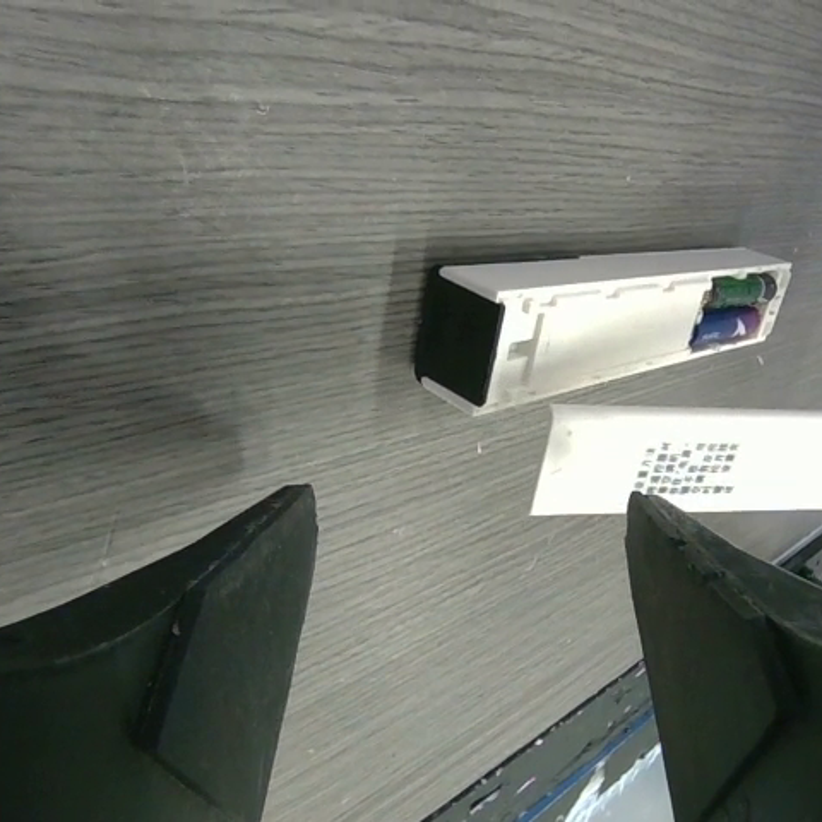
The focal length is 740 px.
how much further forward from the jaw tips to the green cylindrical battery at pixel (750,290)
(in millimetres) Roughly 102 millimetres ahead of the tips.
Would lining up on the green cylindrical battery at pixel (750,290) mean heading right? Yes
